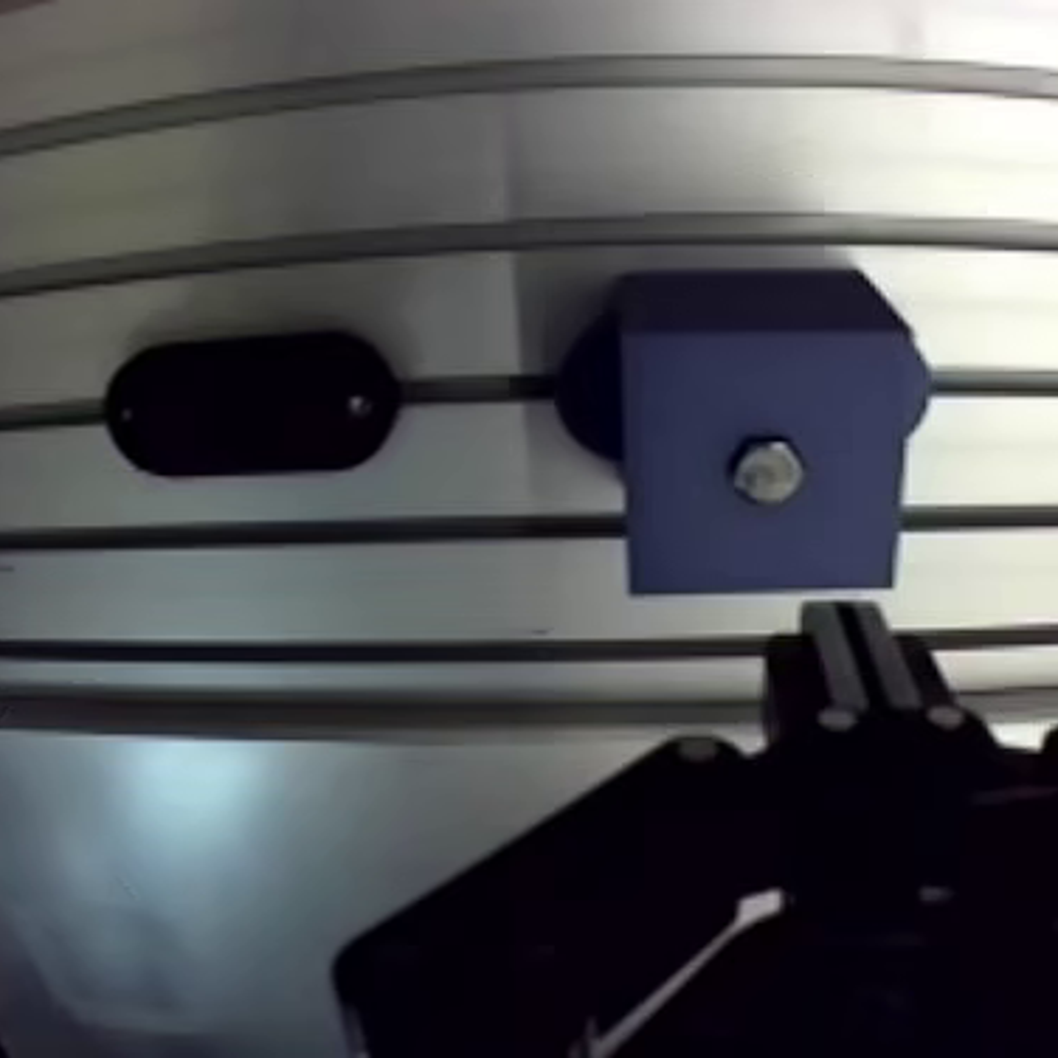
Input: Can I get the width of the dark blue block at [763, 353] in cm?
Output: 7.4
Input: What's the straight distance from the black oval plate at [271, 400] over to the dark blue block at [763, 353] in cm?
Output: 16.3
Input: Compare the dark blue block at [763, 353] with the black oval plate at [271, 400]: which one is closer to the camera?
Output: dark blue block
